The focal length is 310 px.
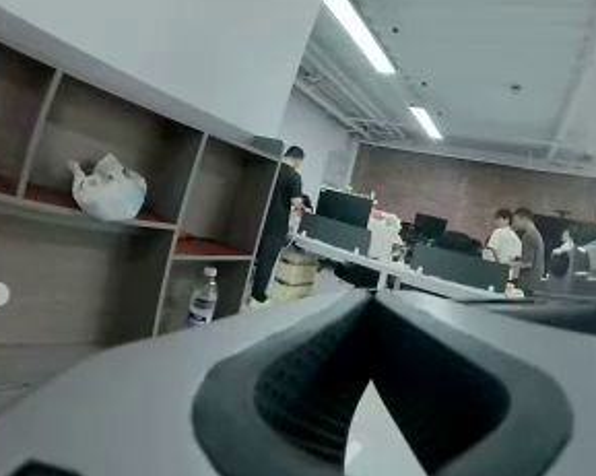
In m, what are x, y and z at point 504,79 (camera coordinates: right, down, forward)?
(2.286, -1.692, 2.646)

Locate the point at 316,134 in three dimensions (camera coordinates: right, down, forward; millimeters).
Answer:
(259, -1606, 4725)

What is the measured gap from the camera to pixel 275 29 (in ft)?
2.732

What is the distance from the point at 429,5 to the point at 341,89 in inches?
83.98

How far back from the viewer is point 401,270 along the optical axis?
8.531 ft

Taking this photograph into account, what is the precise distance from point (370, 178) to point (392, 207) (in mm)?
658

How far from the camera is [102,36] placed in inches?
20.15

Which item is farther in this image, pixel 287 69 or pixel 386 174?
pixel 386 174

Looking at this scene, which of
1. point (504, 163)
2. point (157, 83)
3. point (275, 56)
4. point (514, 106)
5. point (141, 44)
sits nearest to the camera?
point (141, 44)

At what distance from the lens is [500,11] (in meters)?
1.675

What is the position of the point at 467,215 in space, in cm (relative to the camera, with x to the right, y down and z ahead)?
(285.0, -27.6, 483.1)

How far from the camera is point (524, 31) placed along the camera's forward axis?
1.780m

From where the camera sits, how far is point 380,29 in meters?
2.556

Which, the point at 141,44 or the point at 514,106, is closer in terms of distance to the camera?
the point at 141,44

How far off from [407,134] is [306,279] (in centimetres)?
299.7

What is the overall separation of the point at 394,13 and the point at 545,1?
1.338 meters

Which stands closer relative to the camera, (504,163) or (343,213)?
(343,213)

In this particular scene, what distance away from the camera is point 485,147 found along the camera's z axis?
4409 mm

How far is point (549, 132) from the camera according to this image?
3.562m

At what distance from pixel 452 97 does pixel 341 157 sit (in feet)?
6.801

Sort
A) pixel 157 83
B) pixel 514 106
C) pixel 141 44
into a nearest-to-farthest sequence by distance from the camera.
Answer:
pixel 141 44 < pixel 157 83 < pixel 514 106

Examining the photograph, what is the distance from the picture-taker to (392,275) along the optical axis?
2770 millimetres

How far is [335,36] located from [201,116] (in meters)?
2.925
